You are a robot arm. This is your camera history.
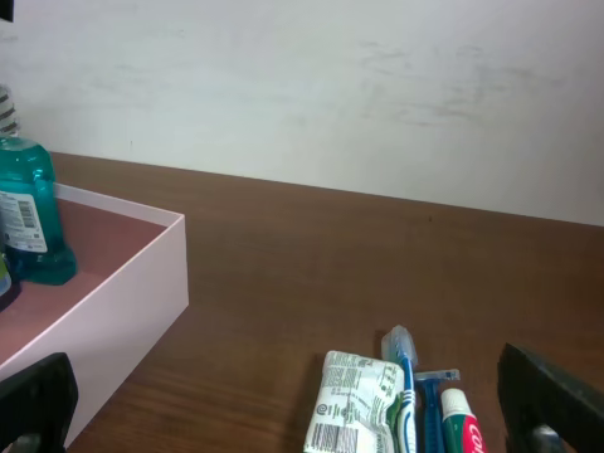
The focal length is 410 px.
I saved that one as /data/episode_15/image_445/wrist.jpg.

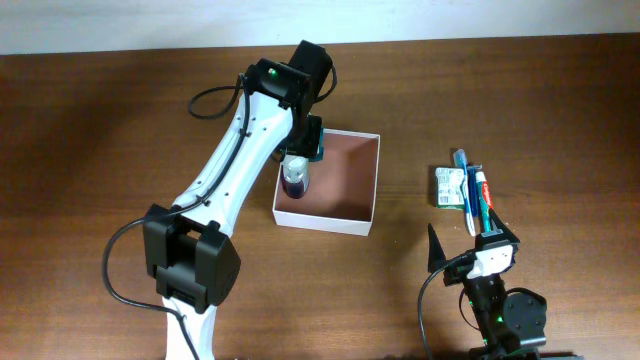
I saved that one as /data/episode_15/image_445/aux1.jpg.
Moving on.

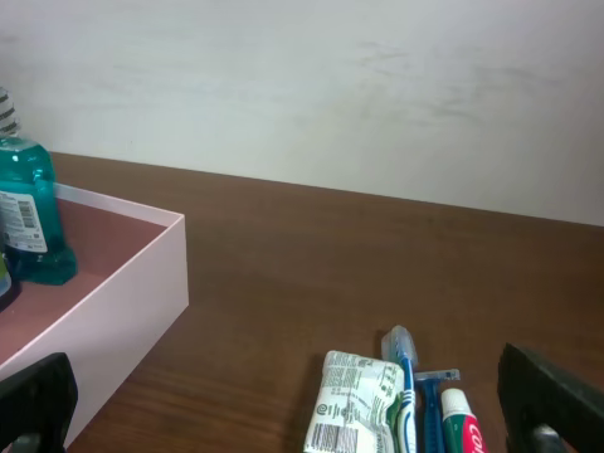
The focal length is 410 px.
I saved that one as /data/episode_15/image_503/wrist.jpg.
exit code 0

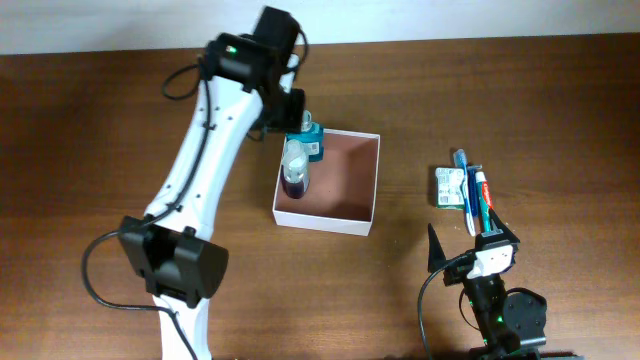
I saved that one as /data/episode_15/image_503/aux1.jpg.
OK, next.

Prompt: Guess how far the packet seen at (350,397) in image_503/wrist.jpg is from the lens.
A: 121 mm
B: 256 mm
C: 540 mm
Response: B

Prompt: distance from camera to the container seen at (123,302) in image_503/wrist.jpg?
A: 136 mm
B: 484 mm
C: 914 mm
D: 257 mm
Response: D

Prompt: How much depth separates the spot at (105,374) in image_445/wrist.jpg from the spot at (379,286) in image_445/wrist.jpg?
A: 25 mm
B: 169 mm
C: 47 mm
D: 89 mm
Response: B

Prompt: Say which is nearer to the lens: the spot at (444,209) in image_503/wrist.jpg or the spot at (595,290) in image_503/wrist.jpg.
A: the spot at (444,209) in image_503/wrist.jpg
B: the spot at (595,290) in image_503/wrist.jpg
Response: B

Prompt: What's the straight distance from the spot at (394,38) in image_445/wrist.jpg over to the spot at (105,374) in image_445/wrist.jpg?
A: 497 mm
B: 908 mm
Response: A

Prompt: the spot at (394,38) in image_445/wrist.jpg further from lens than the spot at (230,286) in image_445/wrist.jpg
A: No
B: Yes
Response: B

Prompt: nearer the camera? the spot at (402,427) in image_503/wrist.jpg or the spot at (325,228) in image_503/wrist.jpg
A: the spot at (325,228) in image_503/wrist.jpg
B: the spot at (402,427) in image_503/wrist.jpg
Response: B

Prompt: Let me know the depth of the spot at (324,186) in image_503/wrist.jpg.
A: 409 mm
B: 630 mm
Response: B

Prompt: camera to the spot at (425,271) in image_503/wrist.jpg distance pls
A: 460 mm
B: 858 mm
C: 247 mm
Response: A

